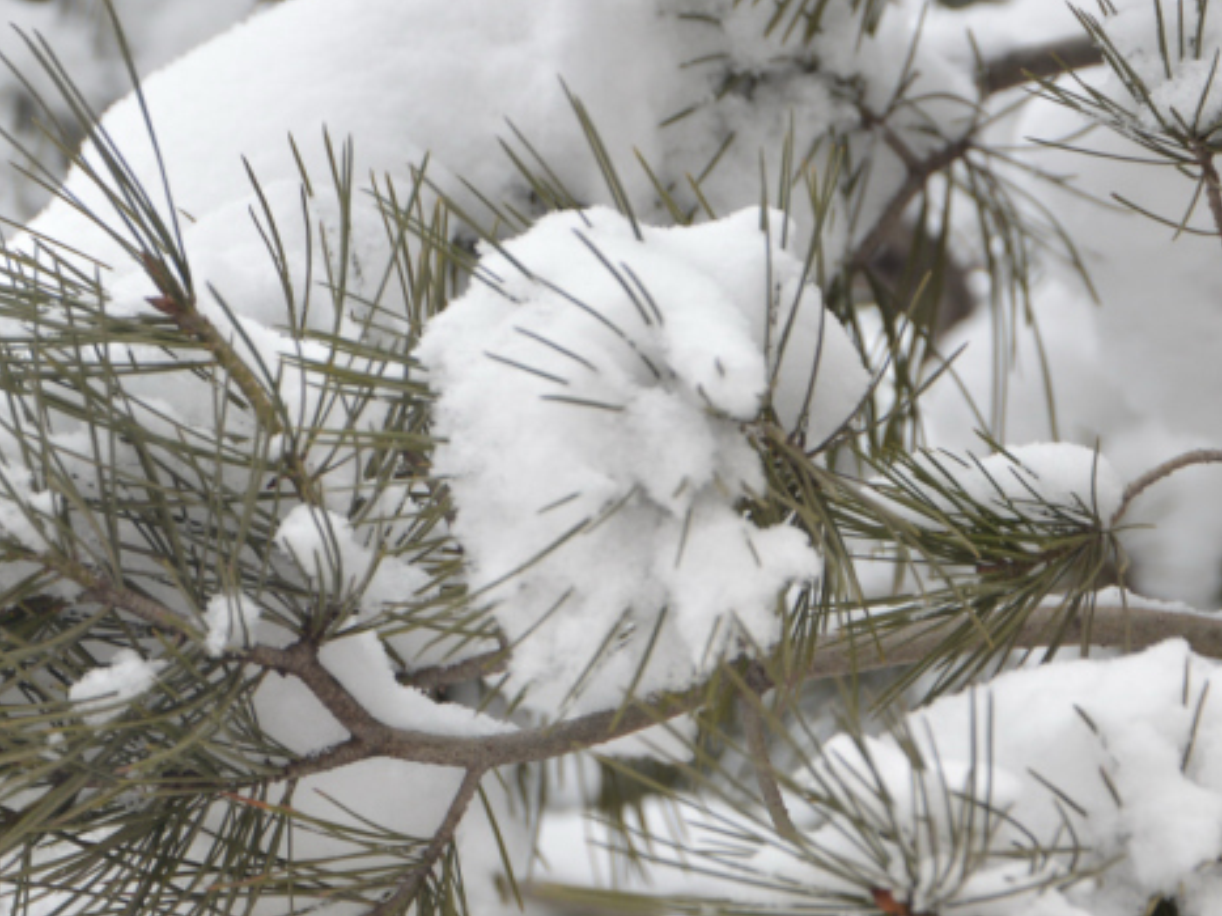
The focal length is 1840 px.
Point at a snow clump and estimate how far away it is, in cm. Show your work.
Location: (634, 443)
Endpoints: (590, 702), (665, 229)
Apparent size = √((665 − 590)² + (702 − 229)²) = 479 px
True size ≈ 10.6 cm
Distance = focal length × true size ÷ apparent size = 1840 × 10.6 ÷ 479 = 40.7 cm
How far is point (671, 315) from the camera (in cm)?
39.8
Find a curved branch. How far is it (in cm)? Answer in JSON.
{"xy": [1040, 632], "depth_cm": 50.5}
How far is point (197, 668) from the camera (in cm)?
45.9
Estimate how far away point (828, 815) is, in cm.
39.9
